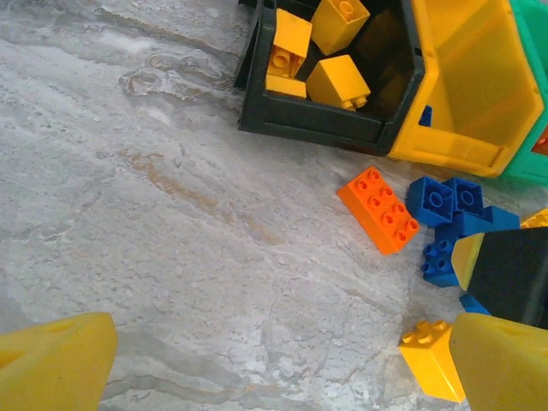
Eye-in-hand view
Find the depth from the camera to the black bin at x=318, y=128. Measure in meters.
0.242m

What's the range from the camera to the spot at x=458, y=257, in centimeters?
21.1cm

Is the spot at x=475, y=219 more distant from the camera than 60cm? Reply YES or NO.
NO

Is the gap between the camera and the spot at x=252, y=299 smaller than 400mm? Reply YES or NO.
YES

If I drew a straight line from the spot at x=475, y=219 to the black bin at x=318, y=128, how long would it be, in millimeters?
150mm

